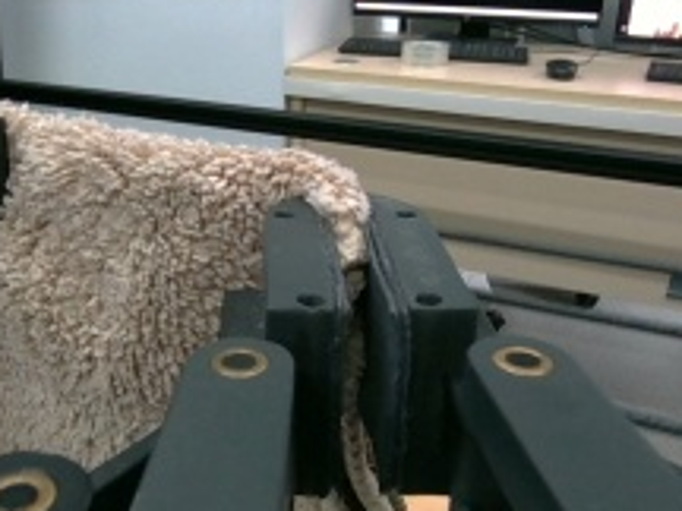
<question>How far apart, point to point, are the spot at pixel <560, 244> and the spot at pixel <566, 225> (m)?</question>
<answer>It comes to 0.04 m.</answer>
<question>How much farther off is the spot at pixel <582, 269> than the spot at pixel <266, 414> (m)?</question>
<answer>Estimated 1.40 m.</answer>
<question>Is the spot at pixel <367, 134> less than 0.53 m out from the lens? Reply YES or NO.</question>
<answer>NO</answer>
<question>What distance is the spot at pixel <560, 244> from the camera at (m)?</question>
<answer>Around 1.46 m.</answer>
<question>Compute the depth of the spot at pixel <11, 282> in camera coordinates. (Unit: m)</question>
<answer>Approximately 0.15 m.</answer>
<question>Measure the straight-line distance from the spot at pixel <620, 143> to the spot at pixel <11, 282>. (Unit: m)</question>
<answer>Around 1.29 m.</answer>
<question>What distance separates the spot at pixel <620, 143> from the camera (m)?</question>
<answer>1.29 m from the camera.</answer>
